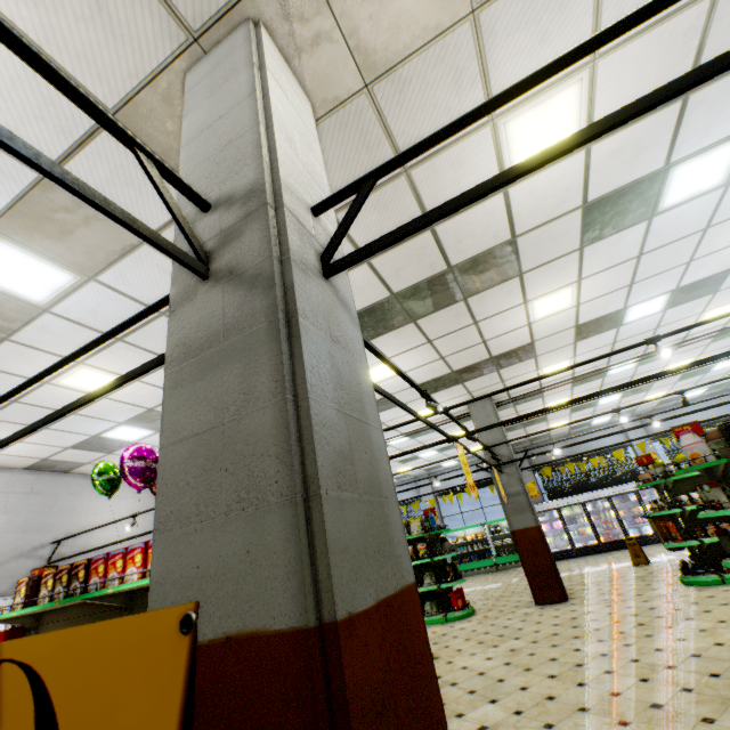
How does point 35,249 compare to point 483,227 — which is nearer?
point 35,249

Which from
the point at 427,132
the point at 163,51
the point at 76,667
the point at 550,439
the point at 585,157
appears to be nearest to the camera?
the point at 76,667

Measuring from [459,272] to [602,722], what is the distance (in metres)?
5.02

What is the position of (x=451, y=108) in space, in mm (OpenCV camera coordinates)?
(765, -2276, 3244)

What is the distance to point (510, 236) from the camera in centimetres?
482

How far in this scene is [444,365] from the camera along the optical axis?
26.2 ft

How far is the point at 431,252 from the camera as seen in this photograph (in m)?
4.81

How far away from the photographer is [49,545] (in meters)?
8.57

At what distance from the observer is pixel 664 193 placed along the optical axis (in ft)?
15.3

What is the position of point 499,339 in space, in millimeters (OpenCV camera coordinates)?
(2714, -520, 7391)

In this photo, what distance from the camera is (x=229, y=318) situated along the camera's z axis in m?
1.45

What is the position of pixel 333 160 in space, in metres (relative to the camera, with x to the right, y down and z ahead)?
(-0.30, -1.94, 3.46)

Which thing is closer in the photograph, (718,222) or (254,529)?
(254,529)

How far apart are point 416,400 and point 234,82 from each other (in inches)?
322

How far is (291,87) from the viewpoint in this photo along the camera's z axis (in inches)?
102

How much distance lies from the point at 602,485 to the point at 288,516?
63.8ft

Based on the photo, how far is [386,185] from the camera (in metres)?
3.80

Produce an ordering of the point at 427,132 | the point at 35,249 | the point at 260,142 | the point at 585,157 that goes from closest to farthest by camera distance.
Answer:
the point at 260,142
the point at 427,132
the point at 35,249
the point at 585,157

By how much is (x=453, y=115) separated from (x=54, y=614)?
27.0ft

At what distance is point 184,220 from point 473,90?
9.48 ft

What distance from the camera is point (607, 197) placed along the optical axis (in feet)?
14.9

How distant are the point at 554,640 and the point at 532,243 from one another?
19.8 ft

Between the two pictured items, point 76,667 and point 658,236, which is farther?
point 658,236
